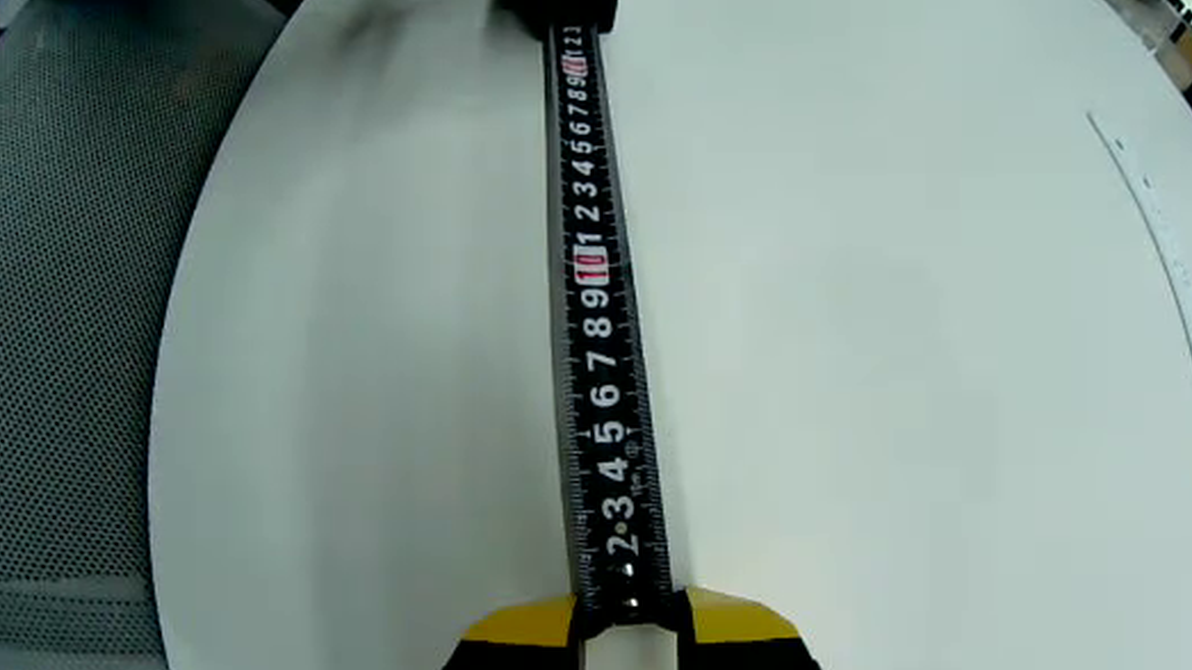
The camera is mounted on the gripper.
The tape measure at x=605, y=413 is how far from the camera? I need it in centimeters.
Looks like 12.5cm.
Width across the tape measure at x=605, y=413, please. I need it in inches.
About 0.9in across.
